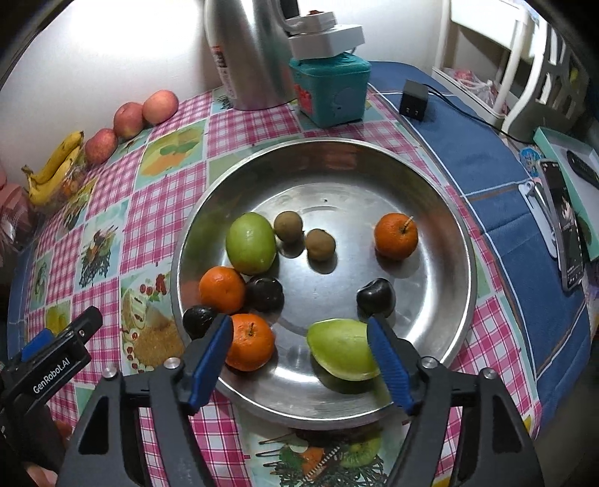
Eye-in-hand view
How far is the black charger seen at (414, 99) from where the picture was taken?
8.7 in from the camera.

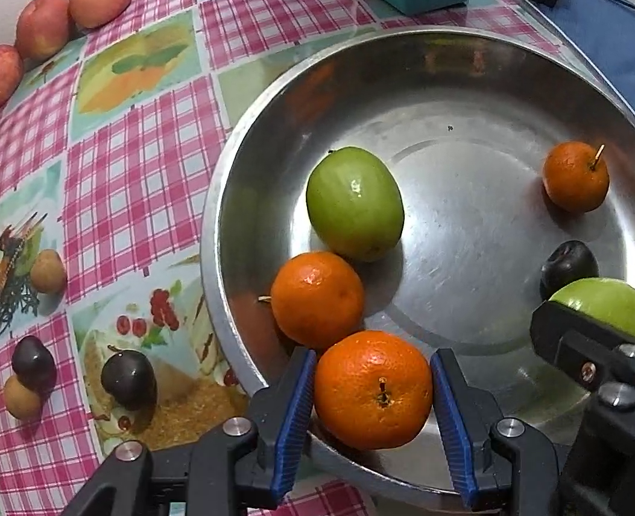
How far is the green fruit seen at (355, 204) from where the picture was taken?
5.3 in from the camera.

